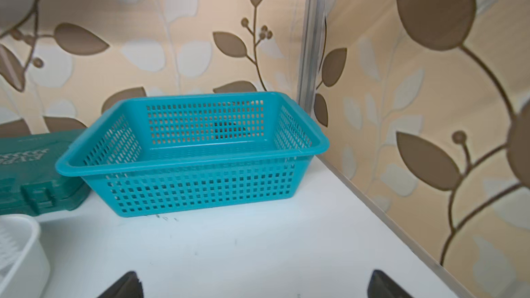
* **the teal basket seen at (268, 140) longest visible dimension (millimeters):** 357
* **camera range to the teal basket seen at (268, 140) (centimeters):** 53.7
